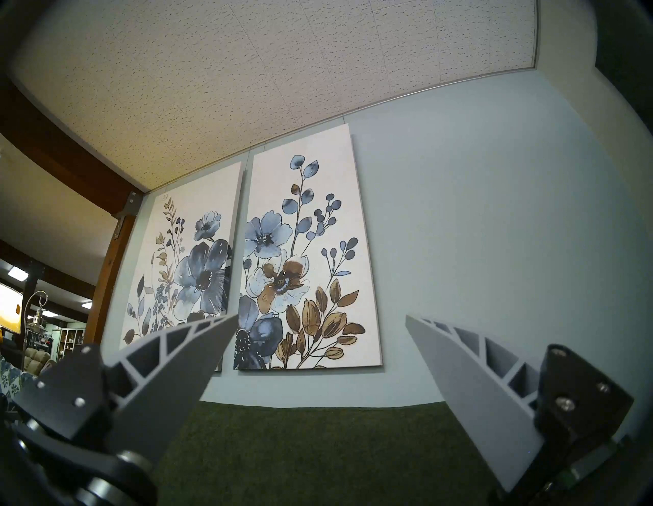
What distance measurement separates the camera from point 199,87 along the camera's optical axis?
1270 millimetres

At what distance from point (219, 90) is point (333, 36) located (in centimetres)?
69.4

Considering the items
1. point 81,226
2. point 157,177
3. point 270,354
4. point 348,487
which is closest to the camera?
point 348,487

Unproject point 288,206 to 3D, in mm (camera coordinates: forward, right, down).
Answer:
(1241, -172, -226)

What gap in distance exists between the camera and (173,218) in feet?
5.16

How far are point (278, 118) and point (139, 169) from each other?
120.3 cm

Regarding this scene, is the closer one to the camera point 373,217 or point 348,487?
point 348,487

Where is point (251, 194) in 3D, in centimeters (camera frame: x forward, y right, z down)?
(137.9, -40.1, -31.8)

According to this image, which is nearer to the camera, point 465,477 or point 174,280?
point 465,477

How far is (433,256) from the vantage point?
0.93 m

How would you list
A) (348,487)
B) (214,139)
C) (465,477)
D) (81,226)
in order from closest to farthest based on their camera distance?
(465,477) → (348,487) → (214,139) → (81,226)

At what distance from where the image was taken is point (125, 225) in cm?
182.6

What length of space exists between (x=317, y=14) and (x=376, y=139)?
67.4 centimetres

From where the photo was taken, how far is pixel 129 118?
53.70 inches

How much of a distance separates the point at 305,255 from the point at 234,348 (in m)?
0.52

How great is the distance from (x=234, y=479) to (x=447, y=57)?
1.92 meters

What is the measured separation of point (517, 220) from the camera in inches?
33.89

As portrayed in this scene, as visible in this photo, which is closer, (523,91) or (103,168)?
(523,91)

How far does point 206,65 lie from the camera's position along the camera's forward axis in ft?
3.83

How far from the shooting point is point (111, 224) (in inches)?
91.61

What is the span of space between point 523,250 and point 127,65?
2088mm

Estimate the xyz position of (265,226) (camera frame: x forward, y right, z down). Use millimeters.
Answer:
(1244, -288, -122)

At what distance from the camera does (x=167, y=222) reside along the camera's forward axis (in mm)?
1581
